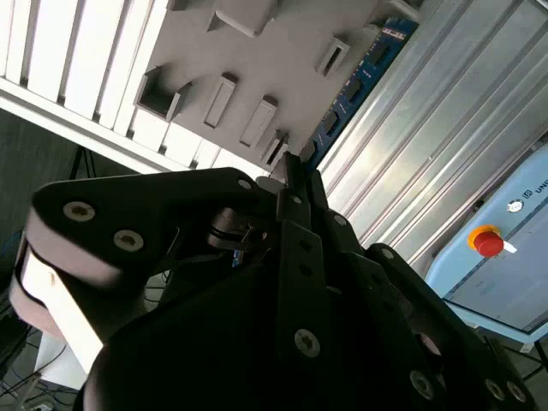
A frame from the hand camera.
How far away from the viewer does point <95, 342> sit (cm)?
6 centimetres
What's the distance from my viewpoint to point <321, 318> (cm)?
7 centimetres
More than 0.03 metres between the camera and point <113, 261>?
yes
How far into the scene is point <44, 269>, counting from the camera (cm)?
7 centimetres
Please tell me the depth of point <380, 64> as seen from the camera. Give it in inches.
5 inches
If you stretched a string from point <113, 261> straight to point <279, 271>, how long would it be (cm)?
4 centimetres
